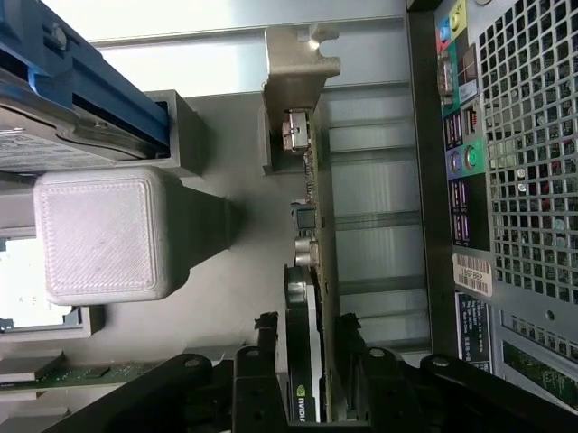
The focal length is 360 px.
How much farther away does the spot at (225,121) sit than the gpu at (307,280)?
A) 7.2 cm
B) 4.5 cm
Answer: A)
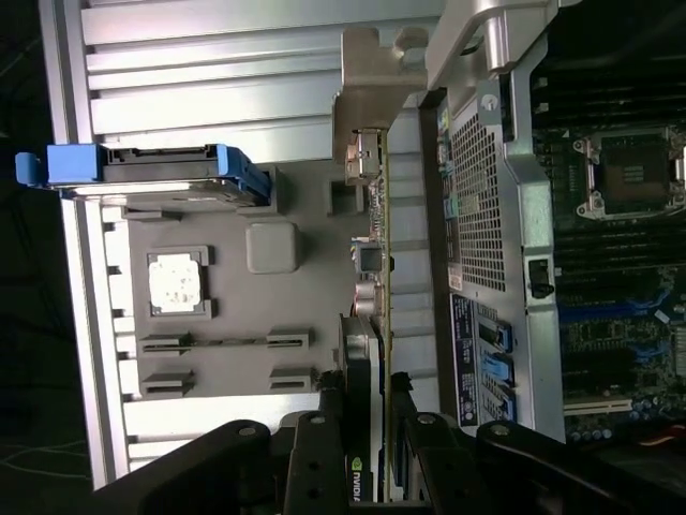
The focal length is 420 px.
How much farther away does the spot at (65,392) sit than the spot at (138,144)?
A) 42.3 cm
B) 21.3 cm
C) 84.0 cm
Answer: C)
